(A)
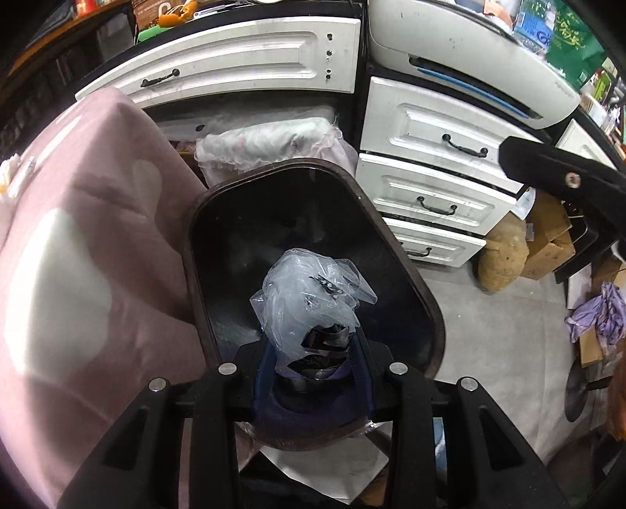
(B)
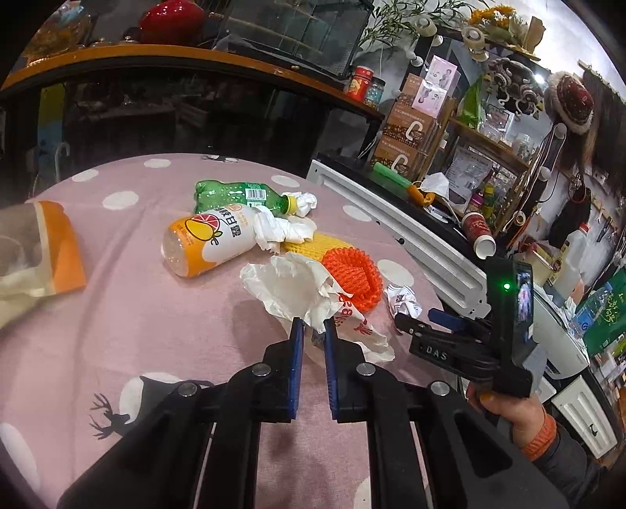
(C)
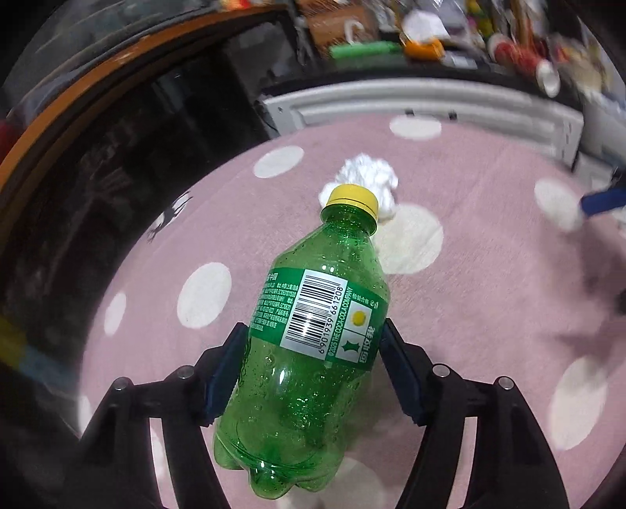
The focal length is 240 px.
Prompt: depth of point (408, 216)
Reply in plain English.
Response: Measured from the camera, point (408, 216) is 19.2 cm away.

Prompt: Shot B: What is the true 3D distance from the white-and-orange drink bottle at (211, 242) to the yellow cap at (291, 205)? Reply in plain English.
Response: The distance from the white-and-orange drink bottle at (211, 242) to the yellow cap at (291, 205) is 18.3 cm.

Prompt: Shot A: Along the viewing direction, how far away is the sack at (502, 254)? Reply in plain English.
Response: The sack at (502, 254) sits 62.6 cm from the camera.

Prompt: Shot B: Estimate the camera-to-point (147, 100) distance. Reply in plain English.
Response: The depth of point (147, 100) is 119.7 cm.

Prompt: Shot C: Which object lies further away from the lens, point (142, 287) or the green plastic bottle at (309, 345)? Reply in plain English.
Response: In terms of distance to the camera, between point (142, 287) and the green plastic bottle at (309, 345) the larger belongs to point (142, 287).

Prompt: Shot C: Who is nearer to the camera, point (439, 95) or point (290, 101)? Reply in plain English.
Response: Of point (439, 95) and point (290, 101), the lower depth value goes to point (439, 95).

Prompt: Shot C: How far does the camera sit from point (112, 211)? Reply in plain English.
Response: Seen from the camera, point (112, 211) lies at a depth of 111.9 cm.

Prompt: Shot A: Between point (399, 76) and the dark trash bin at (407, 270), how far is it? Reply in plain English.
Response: Between the dark trash bin at (407, 270) and point (399, 76), the distance is 34.7 cm.

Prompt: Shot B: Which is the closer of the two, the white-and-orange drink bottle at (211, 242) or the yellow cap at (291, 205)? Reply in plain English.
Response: Weighing the white-and-orange drink bottle at (211, 242) against the yellow cap at (291, 205) for camera distance, the nearer is the white-and-orange drink bottle.

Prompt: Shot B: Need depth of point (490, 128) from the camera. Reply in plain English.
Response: The z-distance from the camera to point (490, 128) is 60.2 cm.

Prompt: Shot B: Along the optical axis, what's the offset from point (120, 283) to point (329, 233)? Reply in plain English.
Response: Taking point (120, 283) as the reference, point (329, 233) is farther away by 23.0 cm.

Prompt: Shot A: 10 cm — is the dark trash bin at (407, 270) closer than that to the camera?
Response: No.

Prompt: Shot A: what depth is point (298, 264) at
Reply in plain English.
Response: Looking through the camera, point (298, 264) is about 10.9 cm away.

